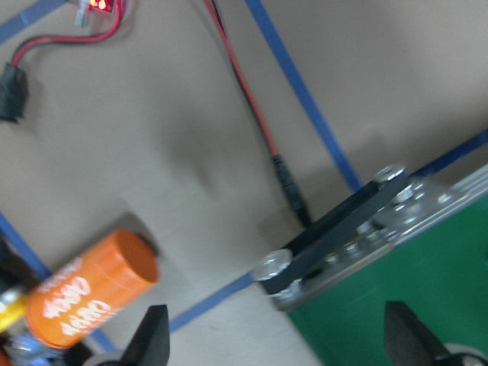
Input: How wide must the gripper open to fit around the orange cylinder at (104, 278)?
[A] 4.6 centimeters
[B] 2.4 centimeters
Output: A
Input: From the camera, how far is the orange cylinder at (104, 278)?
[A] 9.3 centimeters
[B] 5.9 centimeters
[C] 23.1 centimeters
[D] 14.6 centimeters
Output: C
